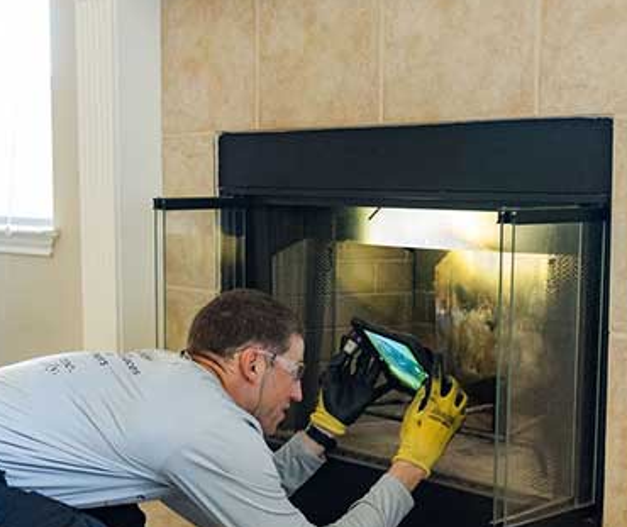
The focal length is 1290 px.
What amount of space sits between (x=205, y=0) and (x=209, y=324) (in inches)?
37.9

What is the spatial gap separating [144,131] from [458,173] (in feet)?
2.97

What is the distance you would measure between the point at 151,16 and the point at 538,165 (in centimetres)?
111

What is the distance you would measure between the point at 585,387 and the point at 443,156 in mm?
494

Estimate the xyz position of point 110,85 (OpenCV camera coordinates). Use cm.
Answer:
(-46, -40, 293)

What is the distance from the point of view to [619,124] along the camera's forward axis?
6.87ft

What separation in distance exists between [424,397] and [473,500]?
0.25m

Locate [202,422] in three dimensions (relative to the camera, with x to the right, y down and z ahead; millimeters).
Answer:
(-171, 246, 1976)

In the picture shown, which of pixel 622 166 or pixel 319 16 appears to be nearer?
pixel 622 166

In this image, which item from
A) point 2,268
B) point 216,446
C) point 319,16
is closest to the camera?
point 216,446

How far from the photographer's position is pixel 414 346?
2363mm

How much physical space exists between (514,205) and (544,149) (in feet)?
0.37

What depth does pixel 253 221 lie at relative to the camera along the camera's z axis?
2820mm

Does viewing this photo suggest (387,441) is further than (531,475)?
Yes

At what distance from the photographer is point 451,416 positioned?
2293 mm

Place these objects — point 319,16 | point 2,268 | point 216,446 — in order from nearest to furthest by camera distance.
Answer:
point 216,446
point 319,16
point 2,268

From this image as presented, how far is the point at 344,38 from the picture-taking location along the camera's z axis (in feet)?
8.35

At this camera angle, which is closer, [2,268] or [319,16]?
[319,16]

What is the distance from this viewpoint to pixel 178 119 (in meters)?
2.94

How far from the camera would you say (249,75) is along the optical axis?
9.03 ft

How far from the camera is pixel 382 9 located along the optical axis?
247cm

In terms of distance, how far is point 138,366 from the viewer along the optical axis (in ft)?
6.68

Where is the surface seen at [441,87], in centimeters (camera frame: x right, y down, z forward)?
(23, -32, 237)
